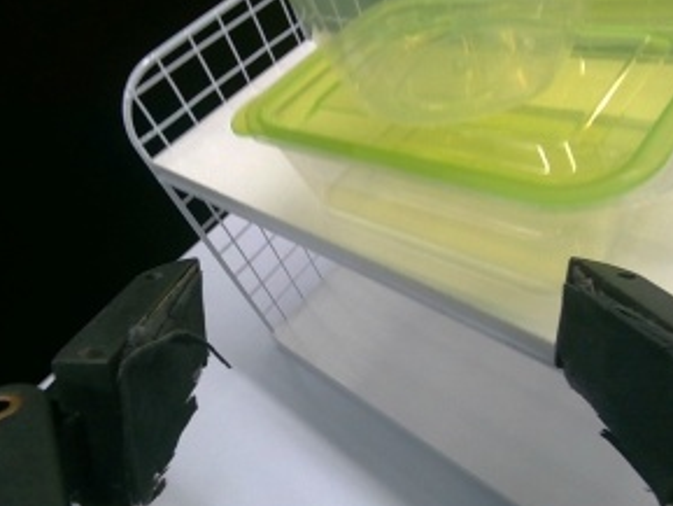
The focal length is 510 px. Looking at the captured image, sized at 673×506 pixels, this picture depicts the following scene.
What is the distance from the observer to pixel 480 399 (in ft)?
1.102

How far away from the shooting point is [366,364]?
38.7 cm

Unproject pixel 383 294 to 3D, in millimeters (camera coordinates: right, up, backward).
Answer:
(39, -36, -428)

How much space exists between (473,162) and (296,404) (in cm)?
30.6

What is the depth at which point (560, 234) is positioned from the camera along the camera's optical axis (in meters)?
0.171

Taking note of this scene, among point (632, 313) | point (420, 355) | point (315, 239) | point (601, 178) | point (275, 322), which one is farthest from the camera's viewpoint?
point (275, 322)

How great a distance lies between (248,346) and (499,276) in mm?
331

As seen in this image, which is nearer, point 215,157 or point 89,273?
point 215,157

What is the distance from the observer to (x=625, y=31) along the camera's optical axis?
0.168 meters

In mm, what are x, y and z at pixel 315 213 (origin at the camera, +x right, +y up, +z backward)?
(-9, 17, -225)

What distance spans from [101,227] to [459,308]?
539 mm

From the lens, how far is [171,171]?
11.95 inches

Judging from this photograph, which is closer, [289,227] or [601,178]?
[601,178]

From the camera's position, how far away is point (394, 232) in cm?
19.9

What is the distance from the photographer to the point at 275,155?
272mm

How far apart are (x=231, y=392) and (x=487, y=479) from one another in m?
0.223

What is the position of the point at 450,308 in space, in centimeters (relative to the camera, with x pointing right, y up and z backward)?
(4.0, -1.9, -17.5)

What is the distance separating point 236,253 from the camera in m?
0.559

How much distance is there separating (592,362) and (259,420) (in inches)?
13.82

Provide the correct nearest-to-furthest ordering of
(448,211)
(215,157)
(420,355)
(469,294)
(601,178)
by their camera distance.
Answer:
(601,178), (469,294), (448,211), (215,157), (420,355)

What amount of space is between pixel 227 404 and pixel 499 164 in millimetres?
352

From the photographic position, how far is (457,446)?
0.320m

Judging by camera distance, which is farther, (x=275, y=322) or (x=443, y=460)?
(x=275, y=322)
